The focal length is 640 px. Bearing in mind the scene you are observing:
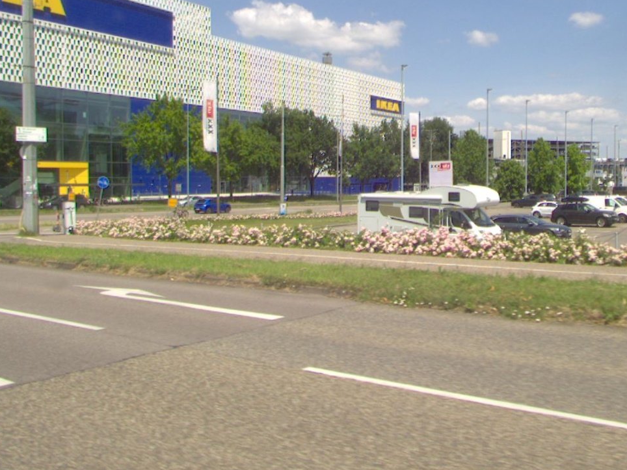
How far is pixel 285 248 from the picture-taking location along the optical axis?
16783 millimetres

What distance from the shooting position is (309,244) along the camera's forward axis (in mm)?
17186

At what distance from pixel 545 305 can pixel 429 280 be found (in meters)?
2.17

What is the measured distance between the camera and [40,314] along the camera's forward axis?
28.1ft

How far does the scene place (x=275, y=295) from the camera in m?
10.1

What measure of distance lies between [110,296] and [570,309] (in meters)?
6.66

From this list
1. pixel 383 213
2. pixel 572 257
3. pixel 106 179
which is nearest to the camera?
pixel 572 257

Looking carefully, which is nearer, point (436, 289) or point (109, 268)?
point (436, 289)

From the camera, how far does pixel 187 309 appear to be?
8.96m

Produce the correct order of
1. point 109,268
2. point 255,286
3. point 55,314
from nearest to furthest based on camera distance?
point 55,314, point 255,286, point 109,268

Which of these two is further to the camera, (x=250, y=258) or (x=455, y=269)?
(x=250, y=258)

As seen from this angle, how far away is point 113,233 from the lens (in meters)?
22.8

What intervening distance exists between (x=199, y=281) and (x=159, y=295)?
174 cm

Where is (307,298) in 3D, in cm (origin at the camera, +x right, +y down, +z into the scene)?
(-7, 91, 977)

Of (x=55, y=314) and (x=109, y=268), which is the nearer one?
(x=55, y=314)

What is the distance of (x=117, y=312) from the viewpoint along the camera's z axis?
28.4ft

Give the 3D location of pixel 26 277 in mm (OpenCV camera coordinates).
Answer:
(-5238, 734, 12466)

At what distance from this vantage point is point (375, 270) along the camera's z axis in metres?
10.9

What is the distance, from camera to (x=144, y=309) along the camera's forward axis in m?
8.87

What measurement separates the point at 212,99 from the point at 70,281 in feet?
126

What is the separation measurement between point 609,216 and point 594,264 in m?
32.8

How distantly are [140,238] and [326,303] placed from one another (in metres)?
13.3

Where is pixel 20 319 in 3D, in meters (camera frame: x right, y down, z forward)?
(-3.50, 0.96, 8.19)
